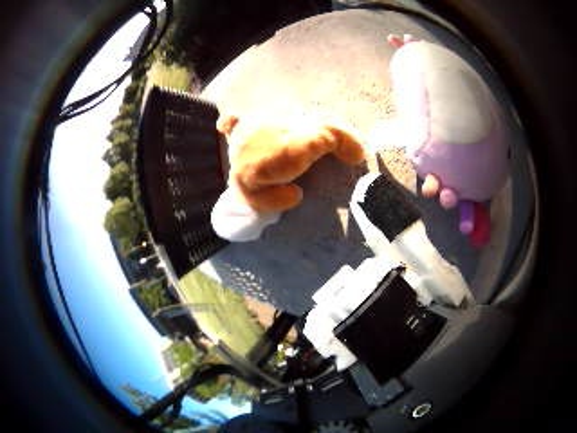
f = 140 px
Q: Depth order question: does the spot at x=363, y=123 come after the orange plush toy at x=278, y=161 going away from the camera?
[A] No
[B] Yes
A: B
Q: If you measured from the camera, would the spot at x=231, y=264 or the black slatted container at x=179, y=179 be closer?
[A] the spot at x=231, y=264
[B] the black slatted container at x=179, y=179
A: B
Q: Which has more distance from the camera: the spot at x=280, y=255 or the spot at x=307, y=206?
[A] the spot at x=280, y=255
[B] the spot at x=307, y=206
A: A
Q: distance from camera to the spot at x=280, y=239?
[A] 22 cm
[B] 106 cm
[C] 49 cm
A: A
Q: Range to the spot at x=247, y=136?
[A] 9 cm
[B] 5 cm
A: A
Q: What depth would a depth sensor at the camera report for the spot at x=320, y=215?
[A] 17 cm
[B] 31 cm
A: A
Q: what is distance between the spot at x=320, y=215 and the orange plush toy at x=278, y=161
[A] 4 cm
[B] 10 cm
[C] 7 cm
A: B
